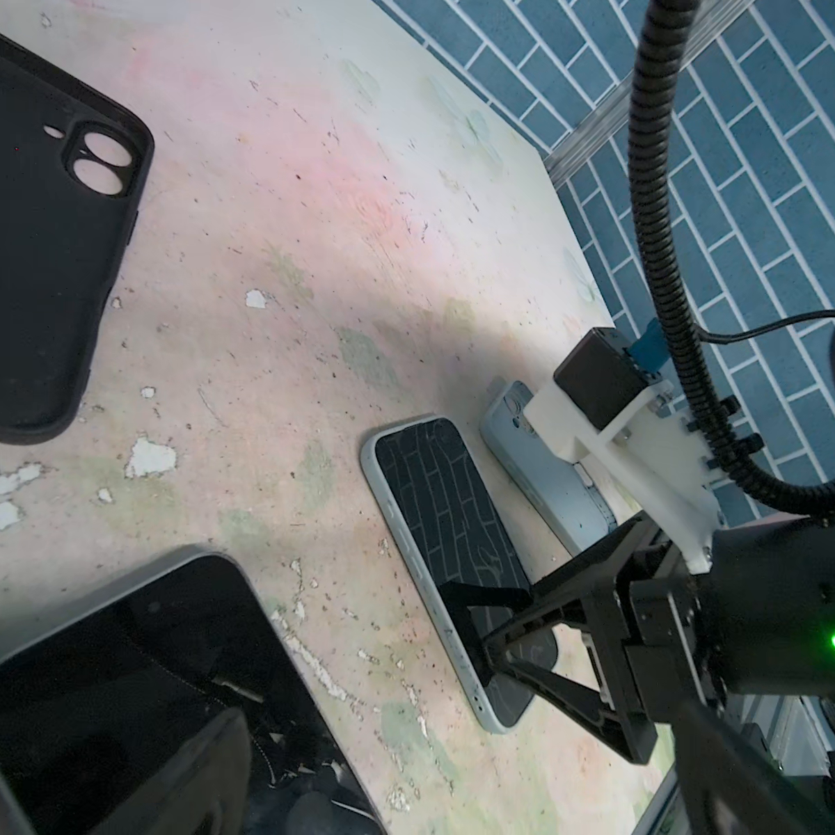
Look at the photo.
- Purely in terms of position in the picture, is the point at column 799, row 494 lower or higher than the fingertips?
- Higher.
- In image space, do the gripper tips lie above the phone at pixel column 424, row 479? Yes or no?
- No.
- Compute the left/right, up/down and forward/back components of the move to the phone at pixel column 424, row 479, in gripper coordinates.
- 16 millimeters to the left, 33 millimeters down, 153 millimeters forward.
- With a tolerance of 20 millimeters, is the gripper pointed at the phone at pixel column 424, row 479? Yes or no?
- No.
